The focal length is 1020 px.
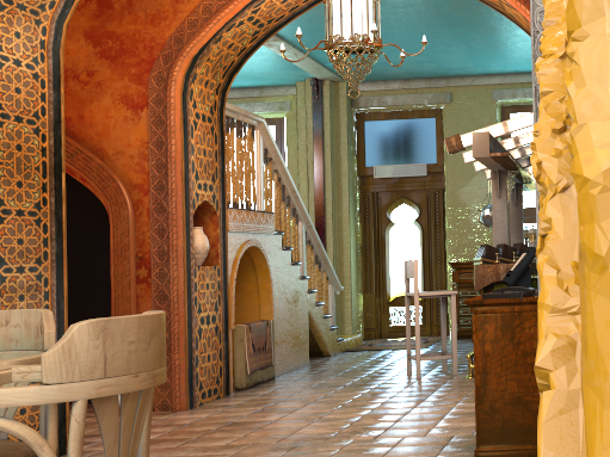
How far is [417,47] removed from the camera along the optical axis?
14927 millimetres

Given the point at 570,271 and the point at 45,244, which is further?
the point at 45,244

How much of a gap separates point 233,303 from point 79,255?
63.2 inches

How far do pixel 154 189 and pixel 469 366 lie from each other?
3.76 meters

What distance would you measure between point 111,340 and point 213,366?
787 cm

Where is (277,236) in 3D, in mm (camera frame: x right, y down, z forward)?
(-291, 102, 12887)

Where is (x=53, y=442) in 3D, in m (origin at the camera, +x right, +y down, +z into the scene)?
(-0.91, 0.82, 4.27)

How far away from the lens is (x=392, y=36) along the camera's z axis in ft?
46.7

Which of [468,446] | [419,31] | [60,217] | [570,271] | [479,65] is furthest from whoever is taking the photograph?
[479,65]

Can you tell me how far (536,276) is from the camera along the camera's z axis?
12825mm

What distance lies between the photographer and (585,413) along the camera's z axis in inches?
17.8

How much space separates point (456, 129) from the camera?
17.3 m

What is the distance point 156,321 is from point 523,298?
11.2 ft

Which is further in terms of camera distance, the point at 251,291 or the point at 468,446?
the point at 251,291

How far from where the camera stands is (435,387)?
1045 centimetres

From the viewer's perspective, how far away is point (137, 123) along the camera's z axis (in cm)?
1037

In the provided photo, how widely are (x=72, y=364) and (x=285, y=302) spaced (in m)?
10.2

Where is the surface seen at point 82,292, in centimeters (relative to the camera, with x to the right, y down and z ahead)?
(-217, 66, 1137)

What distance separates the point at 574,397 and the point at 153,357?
2.70 meters

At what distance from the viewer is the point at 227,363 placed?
1118cm

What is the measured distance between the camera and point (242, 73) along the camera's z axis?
55.8ft

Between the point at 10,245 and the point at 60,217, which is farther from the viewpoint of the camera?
the point at 60,217

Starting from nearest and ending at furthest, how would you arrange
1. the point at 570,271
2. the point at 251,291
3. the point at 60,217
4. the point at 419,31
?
the point at 570,271
the point at 60,217
the point at 251,291
the point at 419,31
